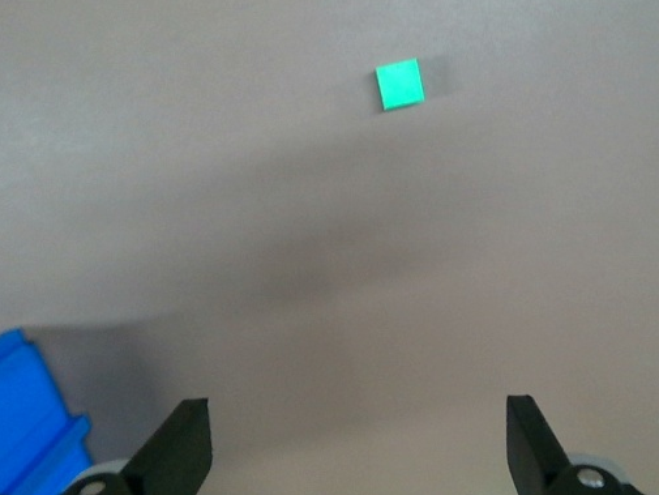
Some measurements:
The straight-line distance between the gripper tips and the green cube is 32.2 centimetres.
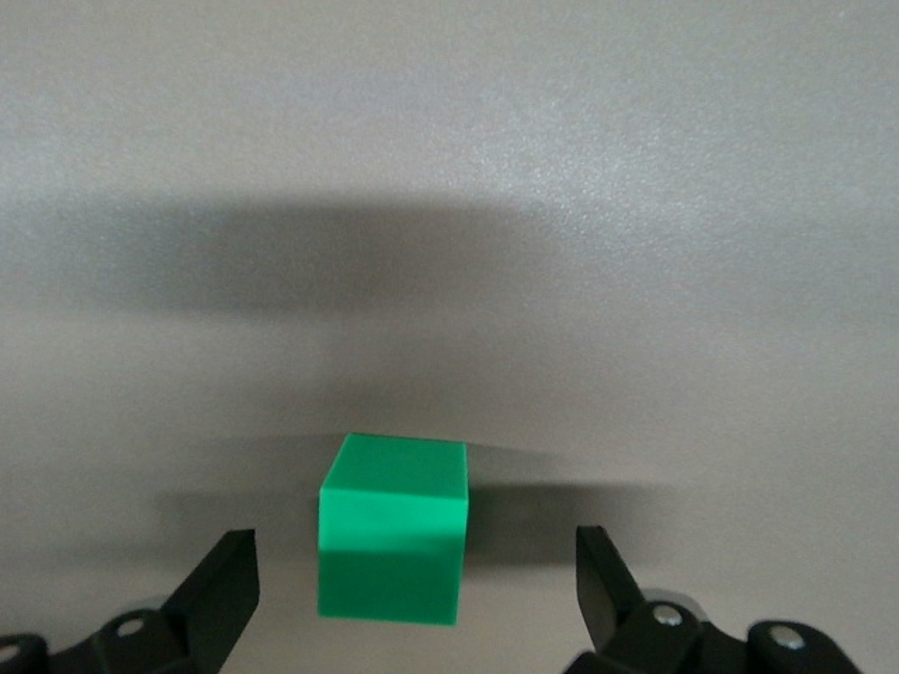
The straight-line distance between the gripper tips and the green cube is 4.3 centimetres.
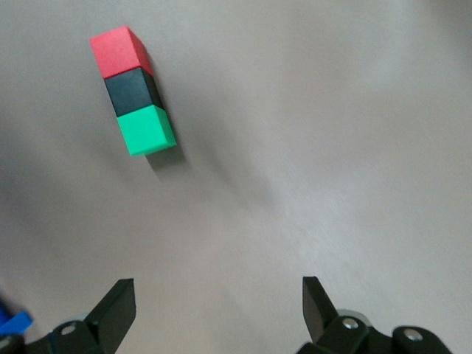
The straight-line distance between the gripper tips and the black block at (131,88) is 17.2 centimetres.
